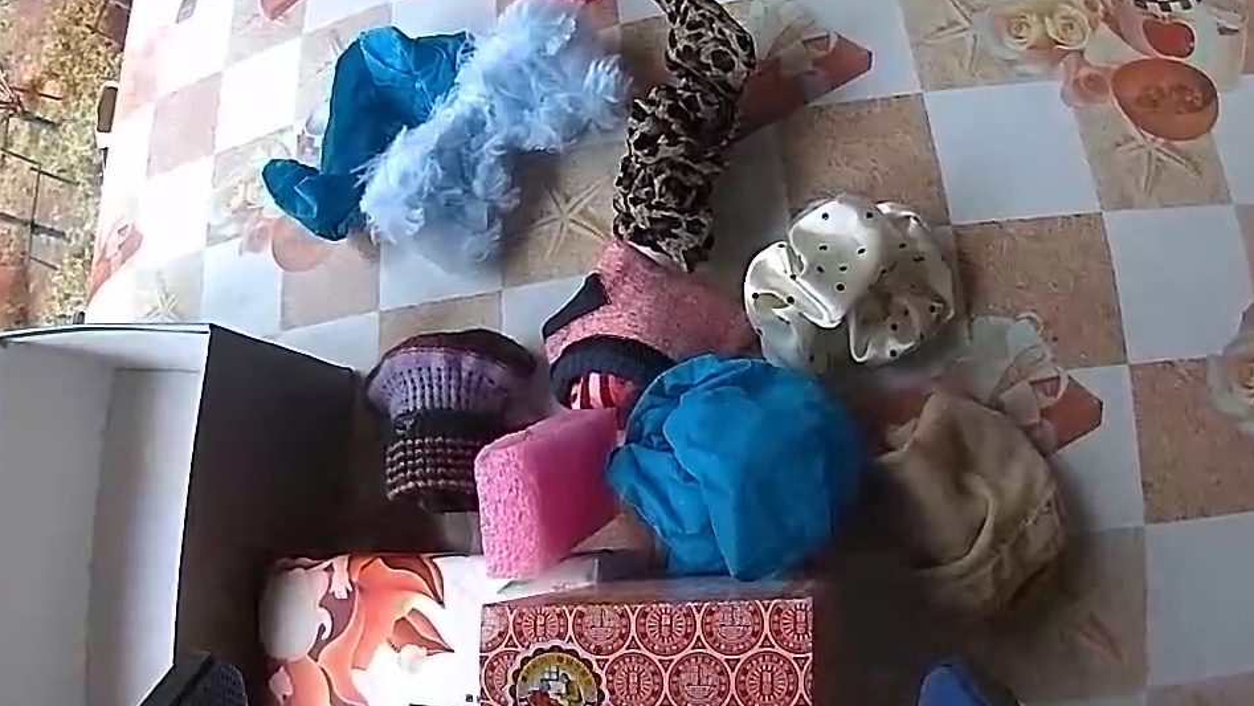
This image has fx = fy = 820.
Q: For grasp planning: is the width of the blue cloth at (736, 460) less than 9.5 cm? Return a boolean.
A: True
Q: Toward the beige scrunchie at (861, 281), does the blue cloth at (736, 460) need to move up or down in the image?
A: Up.
